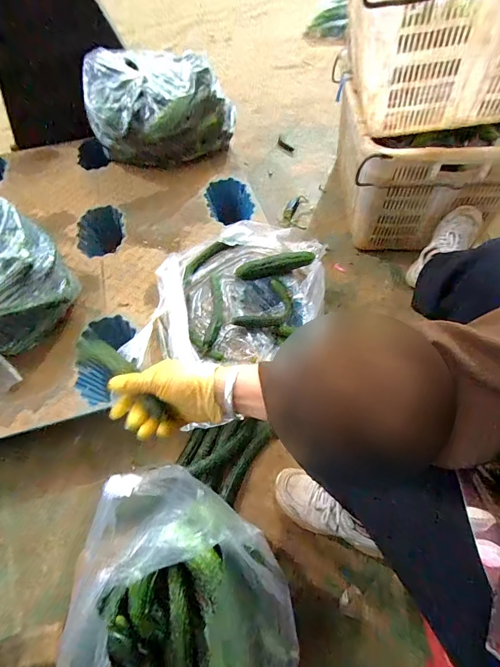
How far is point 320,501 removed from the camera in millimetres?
636

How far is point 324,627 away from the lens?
60.5 cm

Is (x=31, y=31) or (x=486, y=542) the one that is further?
(x=31, y=31)

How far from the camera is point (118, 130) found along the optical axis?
39.65 inches

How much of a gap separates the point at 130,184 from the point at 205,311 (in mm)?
615

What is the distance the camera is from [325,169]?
1289mm

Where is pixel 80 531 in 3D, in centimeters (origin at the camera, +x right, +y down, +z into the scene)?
(-36.2, 42.3, 69.8)

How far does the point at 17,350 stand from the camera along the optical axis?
2.473 ft

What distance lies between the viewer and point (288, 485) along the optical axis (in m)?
0.67

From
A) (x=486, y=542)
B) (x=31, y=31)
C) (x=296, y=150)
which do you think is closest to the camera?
(x=486, y=542)

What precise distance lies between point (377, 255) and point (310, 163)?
1.729ft

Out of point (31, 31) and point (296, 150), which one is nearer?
point (31, 31)

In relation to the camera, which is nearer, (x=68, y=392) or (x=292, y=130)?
(x=68, y=392)

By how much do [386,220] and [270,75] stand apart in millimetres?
1385

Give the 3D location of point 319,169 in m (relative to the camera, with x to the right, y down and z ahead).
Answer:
(0.277, -0.653, 1.295)

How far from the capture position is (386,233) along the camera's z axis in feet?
3.29

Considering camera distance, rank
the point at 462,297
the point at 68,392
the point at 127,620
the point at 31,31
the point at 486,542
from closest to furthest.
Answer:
the point at 486,542 → the point at 127,620 → the point at 462,297 → the point at 68,392 → the point at 31,31

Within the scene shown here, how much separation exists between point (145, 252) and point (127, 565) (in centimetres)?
74.4

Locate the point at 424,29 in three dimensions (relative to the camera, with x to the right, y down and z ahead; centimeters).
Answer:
(32.8, -57.1, 61.1)

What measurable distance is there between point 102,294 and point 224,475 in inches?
21.74

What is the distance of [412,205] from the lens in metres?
0.91

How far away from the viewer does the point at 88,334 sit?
31.74 inches

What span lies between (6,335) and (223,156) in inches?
33.87
